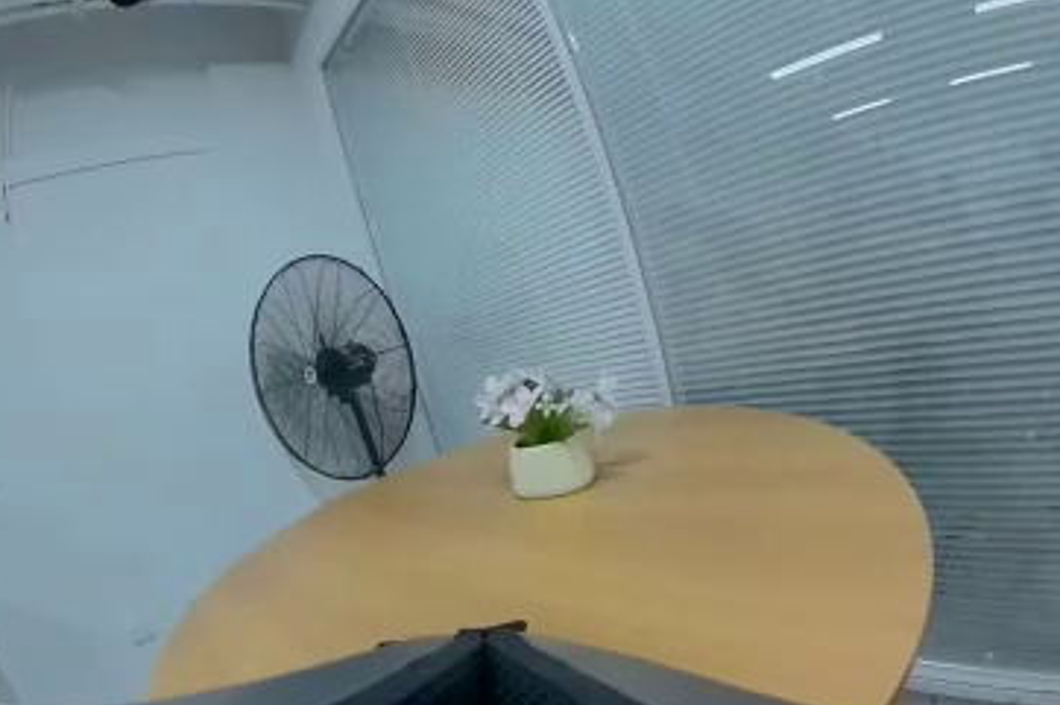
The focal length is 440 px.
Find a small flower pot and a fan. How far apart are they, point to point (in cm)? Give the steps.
Small flower pot: pixel (546, 472), depth ≈ 61.8 cm
Fan: pixel (332, 358), depth ≈ 144.8 cm
Difference across the image ≈ 66.7 cm
Depth difference = 144.8 − 61.8 = 83.0 cm
Total distance = √(difference across the image² + depth difference²) = √(66.7² + 83.0²) = 106.5 cm
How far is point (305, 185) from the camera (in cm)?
172.7
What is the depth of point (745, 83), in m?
0.649
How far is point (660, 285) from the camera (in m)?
0.934
